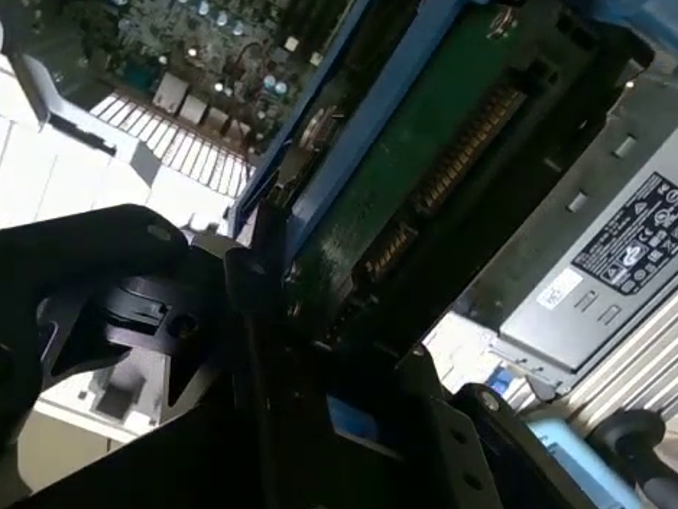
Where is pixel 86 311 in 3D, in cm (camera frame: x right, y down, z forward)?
(-4.6, 1.0, 9.9)

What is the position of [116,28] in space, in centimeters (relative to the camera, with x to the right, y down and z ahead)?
(-15.8, -16.1, 39.9)

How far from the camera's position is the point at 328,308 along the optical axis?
4.43 inches

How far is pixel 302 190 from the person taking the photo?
0.147m

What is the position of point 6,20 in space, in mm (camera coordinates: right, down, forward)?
(-167, -118, 277)

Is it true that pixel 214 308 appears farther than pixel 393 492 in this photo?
Yes

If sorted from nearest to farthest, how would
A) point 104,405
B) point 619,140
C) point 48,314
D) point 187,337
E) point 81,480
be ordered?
point 81,480
point 48,314
point 187,337
point 619,140
point 104,405

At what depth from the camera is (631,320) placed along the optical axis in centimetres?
36.5

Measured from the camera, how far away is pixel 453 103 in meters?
0.105

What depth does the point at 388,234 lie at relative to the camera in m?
0.108

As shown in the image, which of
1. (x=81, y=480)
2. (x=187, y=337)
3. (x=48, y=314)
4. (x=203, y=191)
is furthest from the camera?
(x=203, y=191)

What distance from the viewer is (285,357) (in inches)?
3.66

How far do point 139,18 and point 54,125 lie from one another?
0.143 m

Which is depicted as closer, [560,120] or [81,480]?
[81,480]

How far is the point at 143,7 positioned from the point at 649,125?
1.076 ft

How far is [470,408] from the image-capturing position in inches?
4.67

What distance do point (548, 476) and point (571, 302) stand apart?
270 mm

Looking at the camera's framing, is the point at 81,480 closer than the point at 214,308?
Yes

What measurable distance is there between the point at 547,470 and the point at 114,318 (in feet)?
0.276

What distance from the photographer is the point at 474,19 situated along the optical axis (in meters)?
0.109

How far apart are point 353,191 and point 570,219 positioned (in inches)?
10.39

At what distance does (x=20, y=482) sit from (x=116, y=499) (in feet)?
0.039

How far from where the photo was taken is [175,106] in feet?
1.307
